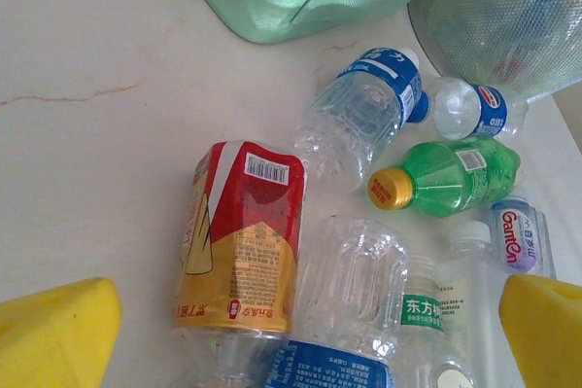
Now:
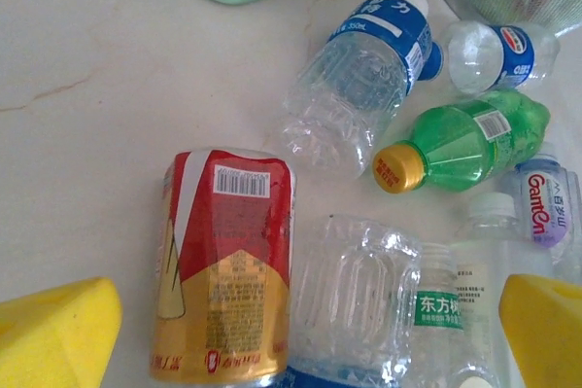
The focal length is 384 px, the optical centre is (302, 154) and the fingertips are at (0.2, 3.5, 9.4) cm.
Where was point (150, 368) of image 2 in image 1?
[175, 319]
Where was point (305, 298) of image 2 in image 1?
[308, 281]
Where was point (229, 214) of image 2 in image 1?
[255, 192]
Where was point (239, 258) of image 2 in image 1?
[261, 228]
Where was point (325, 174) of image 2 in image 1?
[328, 187]
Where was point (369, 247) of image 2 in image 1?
[366, 240]
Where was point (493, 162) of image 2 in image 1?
[471, 192]
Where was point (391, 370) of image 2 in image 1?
[381, 344]
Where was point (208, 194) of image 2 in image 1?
[239, 173]
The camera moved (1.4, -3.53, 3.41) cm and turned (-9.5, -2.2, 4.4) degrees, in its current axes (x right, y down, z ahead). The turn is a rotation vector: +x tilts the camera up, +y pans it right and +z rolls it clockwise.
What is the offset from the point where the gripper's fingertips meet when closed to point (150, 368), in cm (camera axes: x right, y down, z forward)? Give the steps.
In image 1: (175, 319)
Lens distortion: small
Without the rotation = (175, 319) rotated by (9.5, 2.2, -4.4) degrees = (207, 255)
Disparity in y = 255 - 368 = -113 px
Pixels from centre = 255 - 154 = 101 px
Depth = (focal length * move down - pixels from centre * move ahead) / disparity = (384 * (-3.53) - 101 * 3.41) / (-113) = (-1355.52 - 344.41) / (-113) = -1699.93 / (-113) = 15.0 cm
Right of the camera: about -6.0 cm
Down from the camera: about 8.5 cm
From the fingertips = (right, down, depth) - fingertips = (-6.0, 8.5, 15.0) - (0.2, 3.5, 9.4) = (-6.2, 5.0, 5.6) cm
Between the fingers? no
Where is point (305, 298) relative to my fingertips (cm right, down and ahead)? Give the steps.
In image 1: (308, 281)
Lens distortion: small
Without the rotation = (308, 281) rotated by (9.5, 2.2, -4.4) degrees = (329, 212)
Disparity in y = 212 - 298 = -86 px
Pixels from centre = 212 - 154 = 58 px
Depth = (focal length * move down - pixels from centre * move ahead) / disparity = (384 * (-3.53) - 58 * 3.41) / (-86) = (-1355.52 - 197.78) / (-86) = -1553.3 / (-86) = 18.1 cm
Right of the camera = (x - centre x) * depth / focal length = (305 - 302) * 18.1 / 384 = 0.1 cm
Down from the camera = (y - centre y) * depth / focal length = (298 - 154) * 18.1 / 384 = 6.8 cm
From the fingertips = (right, down, depth) - fingertips = (0.1, 6.8, 18.1) - (0.2, 3.5, 9.4) = (-0.1, 3.3, 8.7) cm
Between the fingers? no
